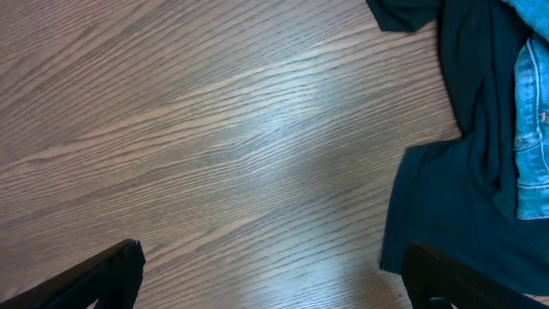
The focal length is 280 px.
the denim at 534,86 left or right of hand ... Right.
gripper advance to level with the denim at 534,86 ... 166 mm.
Vertical direction from the tool axis to the denim at 534,86 in wrist view ... Up.
